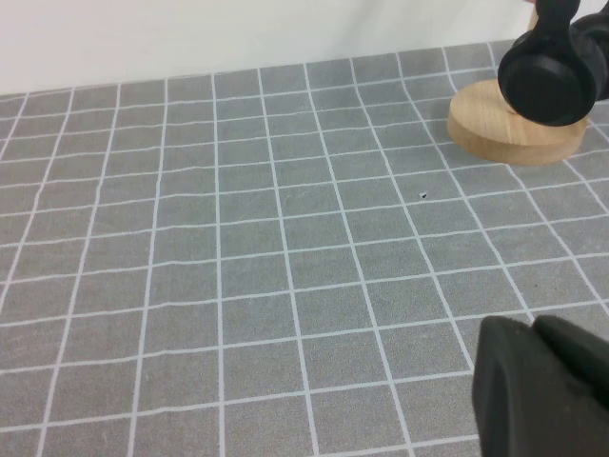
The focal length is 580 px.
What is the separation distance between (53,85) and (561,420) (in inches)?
26.76

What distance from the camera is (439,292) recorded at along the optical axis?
0.401 meters

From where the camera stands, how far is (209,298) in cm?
41.0

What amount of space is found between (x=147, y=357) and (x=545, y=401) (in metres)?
0.330

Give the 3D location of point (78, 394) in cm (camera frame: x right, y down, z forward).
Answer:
(-13.9, 9.8, 35.7)

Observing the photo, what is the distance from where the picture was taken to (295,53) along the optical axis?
64.9 cm

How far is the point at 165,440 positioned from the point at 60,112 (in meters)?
0.426

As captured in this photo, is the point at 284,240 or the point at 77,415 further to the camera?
the point at 284,240

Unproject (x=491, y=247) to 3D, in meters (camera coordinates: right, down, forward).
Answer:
(0.137, 0.010, 0.432)

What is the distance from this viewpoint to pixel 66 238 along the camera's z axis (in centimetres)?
46.9

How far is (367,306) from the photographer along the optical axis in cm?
39.6

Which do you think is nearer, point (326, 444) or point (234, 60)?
point (326, 444)

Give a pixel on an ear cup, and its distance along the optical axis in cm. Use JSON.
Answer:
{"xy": [547, 82], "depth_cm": 46.6}

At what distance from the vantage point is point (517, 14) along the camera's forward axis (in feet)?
2.119

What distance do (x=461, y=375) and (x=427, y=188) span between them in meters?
0.186

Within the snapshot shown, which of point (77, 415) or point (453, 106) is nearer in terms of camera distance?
point (77, 415)

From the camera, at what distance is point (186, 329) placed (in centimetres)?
39.0

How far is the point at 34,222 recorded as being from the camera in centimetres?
48.6
